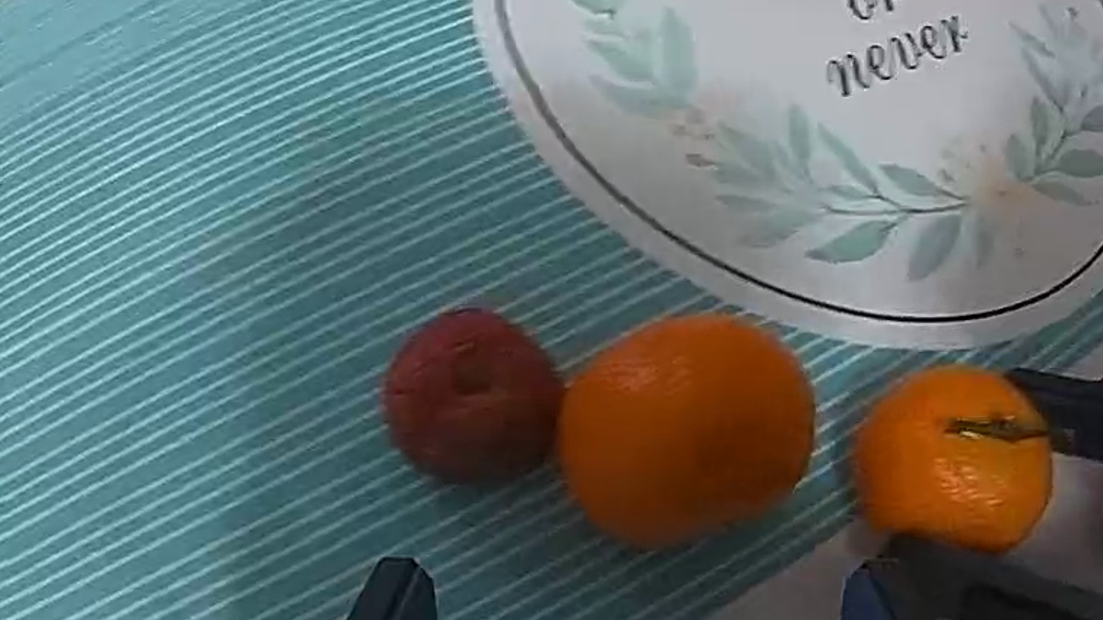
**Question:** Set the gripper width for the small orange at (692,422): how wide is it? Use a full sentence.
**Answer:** In reality, the small orange at (692,422) is 1.7 inches wide.

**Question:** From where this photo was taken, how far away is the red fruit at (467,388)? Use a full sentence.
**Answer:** From the lens, the red fruit at (467,388) is about 6.0 inches away.

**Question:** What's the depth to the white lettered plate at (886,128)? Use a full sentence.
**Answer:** The camera sees the white lettered plate at (886,128) at a depth of 8.4 inches.

